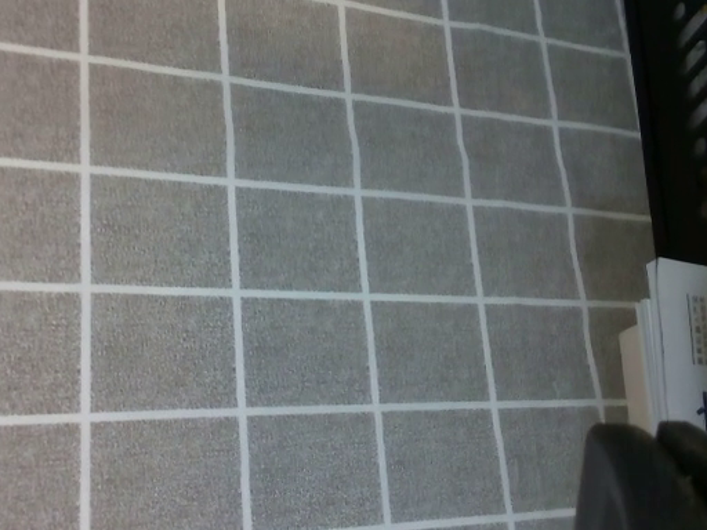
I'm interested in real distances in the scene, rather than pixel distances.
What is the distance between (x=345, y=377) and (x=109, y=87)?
0.124m

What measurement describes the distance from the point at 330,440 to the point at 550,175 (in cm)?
14.4

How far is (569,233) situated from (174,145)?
157 mm

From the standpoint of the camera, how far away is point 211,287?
0.873ft

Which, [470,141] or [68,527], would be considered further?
[470,141]

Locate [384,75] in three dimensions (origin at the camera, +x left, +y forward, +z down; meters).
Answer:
(-0.012, 0.320, -0.073)

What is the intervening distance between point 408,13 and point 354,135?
6.4cm

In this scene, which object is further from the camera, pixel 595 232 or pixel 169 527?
pixel 595 232

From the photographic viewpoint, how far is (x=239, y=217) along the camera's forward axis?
278 mm

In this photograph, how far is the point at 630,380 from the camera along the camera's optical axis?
31.6cm

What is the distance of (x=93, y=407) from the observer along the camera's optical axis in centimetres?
24.0

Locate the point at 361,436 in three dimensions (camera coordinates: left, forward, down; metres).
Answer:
(-0.002, 0.271, 0.056)

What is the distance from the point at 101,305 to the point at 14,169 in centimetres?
5.0

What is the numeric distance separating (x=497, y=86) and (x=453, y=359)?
0.118 m

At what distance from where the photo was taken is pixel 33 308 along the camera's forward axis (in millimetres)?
242

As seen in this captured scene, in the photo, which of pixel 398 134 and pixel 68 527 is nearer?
pixel 68 527

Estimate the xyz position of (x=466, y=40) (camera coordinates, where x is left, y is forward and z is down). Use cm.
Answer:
(-4.5, 34.2, -9.1)

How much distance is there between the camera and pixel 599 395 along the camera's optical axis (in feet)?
1.033

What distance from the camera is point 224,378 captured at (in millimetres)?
259

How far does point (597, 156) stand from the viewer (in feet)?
1.147

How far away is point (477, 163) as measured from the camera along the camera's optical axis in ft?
1.063
